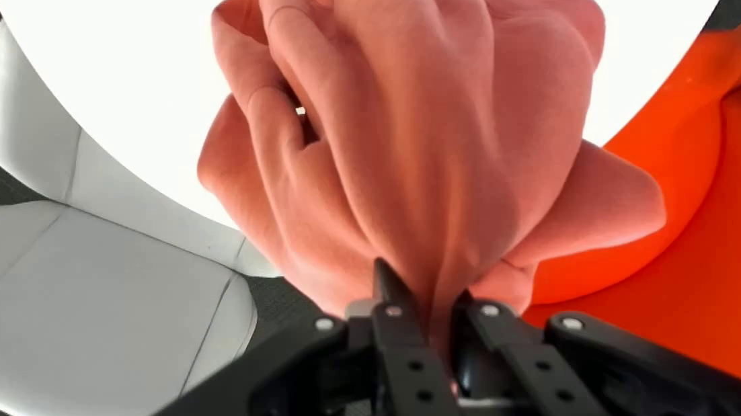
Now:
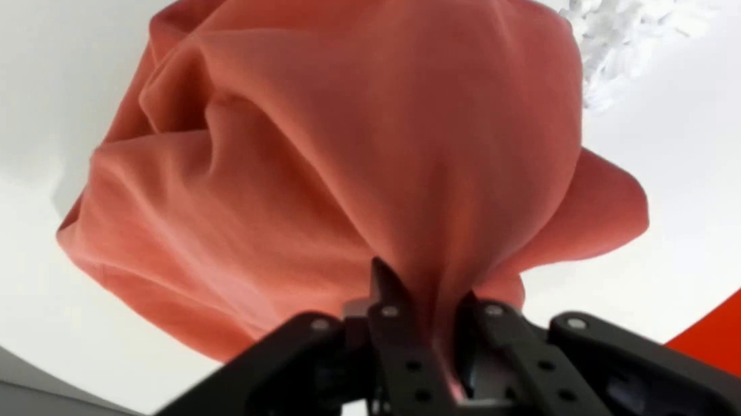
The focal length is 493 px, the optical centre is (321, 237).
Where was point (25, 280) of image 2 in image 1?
[137, 120]
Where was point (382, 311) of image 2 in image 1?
on the gripper
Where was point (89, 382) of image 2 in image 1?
[169, 190]
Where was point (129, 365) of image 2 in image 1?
[193, 181]
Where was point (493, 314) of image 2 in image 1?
on the gripper
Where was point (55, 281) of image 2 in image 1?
[154, 122]
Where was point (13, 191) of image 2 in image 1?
[135, 63]
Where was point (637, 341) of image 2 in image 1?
on the gripper
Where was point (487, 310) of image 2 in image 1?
on the gripper
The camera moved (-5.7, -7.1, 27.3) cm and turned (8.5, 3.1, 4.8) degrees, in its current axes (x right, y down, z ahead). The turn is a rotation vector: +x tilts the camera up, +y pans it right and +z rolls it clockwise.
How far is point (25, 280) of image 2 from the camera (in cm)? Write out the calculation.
Same point in image 1: (137, 120)
Lens distortion: small
With the camera's turn undone = (137, 120) rotated by (-8.5, -3.1, -4.8) degrees = (104, 210)
Shift in x = 104 - 25 = 79 px
Pixels from centre = 104 - 321 = -217 px
Depth = (focal length * move right - pixels from centre * move ahead) / shift = (493 * (-5.7) - (-217) * 27.3) / 79 = (-2810.1 - (-5924.1)) / 79 = 3114 / 79 = 39.4 cm
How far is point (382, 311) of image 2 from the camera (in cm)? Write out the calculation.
Same point in image 1: it moves with the camera, so can't triangulate
Depth by eye: about 12.6 cm
